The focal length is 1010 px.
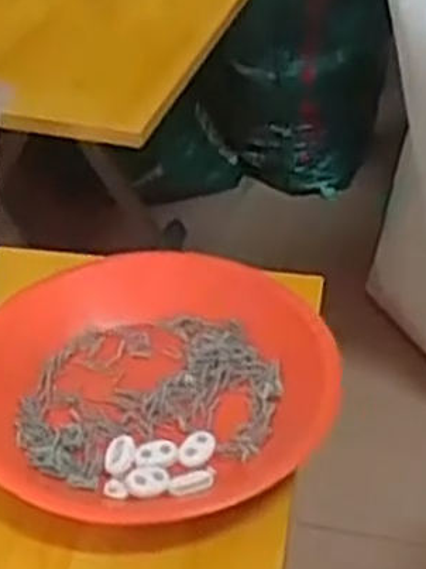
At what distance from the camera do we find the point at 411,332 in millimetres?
1298

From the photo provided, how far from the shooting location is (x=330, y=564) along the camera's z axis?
1070 millimetres

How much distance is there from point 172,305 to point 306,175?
96.7cm

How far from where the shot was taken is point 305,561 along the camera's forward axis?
107.2cm

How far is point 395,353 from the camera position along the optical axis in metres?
1.250

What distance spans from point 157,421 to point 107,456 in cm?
3.7

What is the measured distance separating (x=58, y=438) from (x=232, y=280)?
13.9 cm

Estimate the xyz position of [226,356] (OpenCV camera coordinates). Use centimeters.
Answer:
(0.7, 3.9, 56.4)

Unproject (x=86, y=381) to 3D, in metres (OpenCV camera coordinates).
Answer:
(-0.069, 0.053, 0.557)

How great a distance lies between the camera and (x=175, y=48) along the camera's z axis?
4.712ft

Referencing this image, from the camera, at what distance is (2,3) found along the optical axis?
58.21 inches

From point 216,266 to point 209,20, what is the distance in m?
0.821

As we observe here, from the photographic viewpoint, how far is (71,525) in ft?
1.524

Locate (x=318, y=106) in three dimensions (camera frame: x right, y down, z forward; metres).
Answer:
(0.150, -0.255, 1.446)

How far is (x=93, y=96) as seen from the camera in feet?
5.210

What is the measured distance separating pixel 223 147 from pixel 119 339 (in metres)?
0.969

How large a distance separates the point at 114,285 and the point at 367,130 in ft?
3.111

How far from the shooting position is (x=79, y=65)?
60.17 inches
